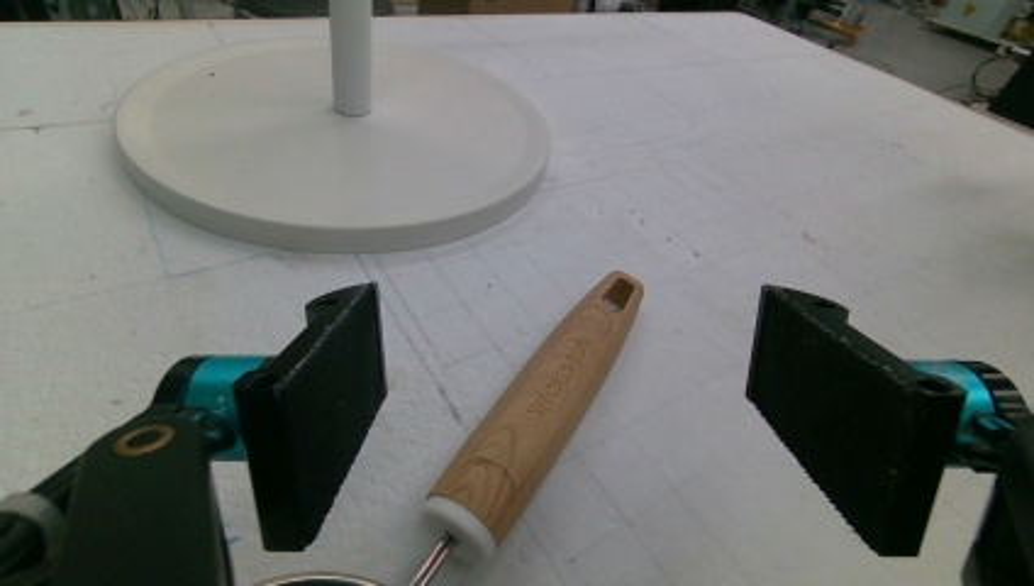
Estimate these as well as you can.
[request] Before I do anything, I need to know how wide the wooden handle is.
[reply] 0.9 inches.
